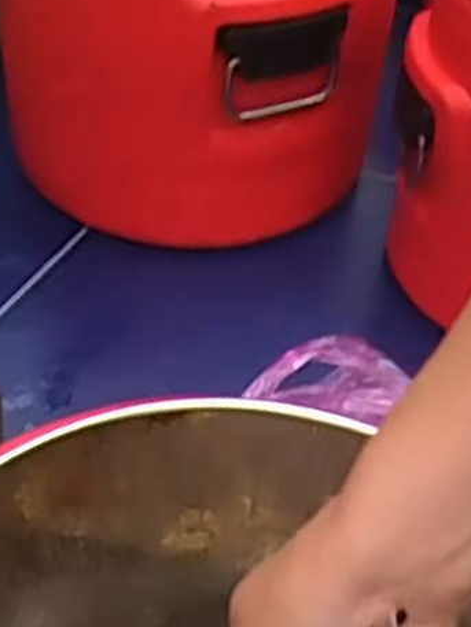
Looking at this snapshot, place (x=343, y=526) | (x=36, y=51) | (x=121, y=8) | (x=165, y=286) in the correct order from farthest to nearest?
1. (x=165, y=286)
2. (x=36, y=51)
3. (x=121, y=8)
4. (x=343, y=526)

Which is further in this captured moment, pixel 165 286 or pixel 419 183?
pixel 165 286

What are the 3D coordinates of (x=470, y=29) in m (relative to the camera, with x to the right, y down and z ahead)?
(0.169, -0.205, 0.734)

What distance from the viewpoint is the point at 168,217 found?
935mm

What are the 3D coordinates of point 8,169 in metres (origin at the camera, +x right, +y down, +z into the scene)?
(-0.224, -0.142, 0.979)

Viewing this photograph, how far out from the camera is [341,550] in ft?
1.091

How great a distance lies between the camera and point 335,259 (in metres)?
1.032

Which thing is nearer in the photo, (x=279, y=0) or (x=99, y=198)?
(x=279, y=0)

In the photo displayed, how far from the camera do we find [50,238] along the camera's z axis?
37.50 inches

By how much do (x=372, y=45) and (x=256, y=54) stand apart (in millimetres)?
123

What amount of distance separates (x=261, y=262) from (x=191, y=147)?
16.5 cm

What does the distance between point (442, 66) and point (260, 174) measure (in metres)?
0.202

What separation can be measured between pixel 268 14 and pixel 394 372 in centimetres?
29.8

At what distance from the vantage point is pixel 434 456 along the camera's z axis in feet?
1.065

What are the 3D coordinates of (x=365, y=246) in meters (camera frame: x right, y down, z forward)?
(0.135, -0.070, 1.049)

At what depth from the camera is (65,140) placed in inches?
35.41

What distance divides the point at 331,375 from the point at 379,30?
320mm

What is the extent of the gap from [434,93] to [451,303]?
204mm

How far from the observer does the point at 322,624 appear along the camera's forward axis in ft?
1.108

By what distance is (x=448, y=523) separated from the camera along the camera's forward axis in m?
0.327

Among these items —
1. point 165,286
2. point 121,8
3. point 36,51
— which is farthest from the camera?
point 165,286

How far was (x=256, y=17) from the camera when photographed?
2.591 feet
